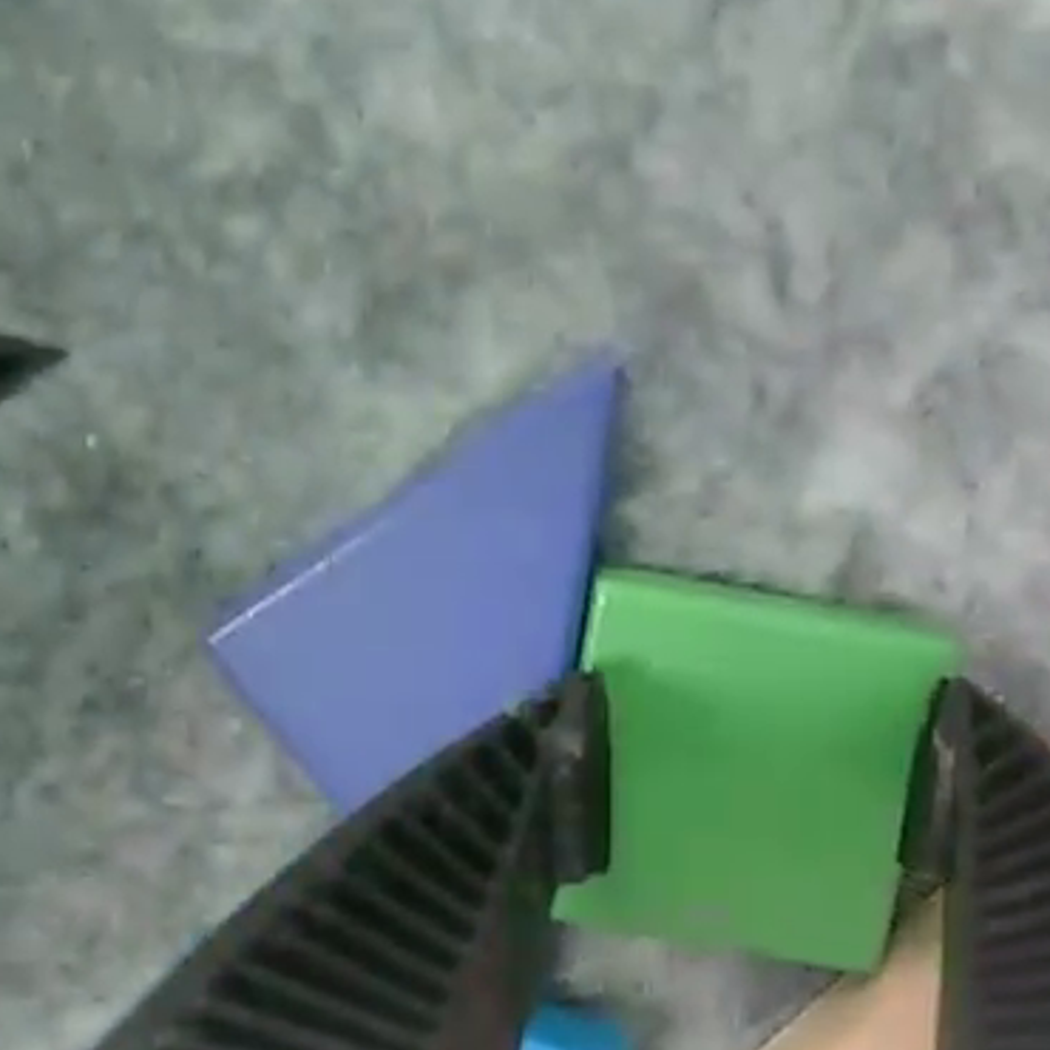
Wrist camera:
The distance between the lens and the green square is 12 centimetres.
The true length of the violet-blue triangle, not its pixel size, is 4 centimetres.
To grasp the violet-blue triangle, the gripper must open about 2 centimetres.
